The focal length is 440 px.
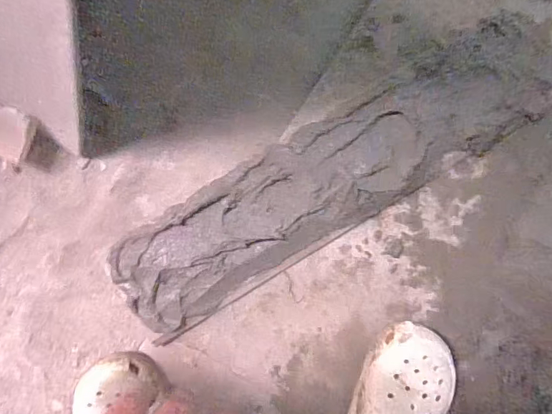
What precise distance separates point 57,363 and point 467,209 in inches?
21.78

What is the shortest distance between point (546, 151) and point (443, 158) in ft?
0.418

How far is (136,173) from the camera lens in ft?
1.777

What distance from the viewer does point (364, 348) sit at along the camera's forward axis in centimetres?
55.9

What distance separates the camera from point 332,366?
22.10 inches

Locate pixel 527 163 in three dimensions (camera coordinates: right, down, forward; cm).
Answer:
(31.4, -5.5, 55.1)

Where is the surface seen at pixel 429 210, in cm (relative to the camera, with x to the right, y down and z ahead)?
(19.4, 0.4, 55.4)

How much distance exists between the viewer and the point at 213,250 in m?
0.513

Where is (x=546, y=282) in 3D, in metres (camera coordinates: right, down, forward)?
(0.332, 0.093, 0.543)

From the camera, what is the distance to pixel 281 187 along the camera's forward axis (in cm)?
51.2

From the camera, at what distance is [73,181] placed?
532 millimetres

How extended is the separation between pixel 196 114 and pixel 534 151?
1.392ft

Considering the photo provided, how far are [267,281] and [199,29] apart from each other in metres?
0.321

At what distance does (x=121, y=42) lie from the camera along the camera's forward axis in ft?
1.687

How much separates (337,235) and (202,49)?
0.284 metres

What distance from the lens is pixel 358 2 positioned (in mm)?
547

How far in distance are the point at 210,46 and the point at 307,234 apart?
0.260 m

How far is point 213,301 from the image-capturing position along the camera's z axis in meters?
0.528
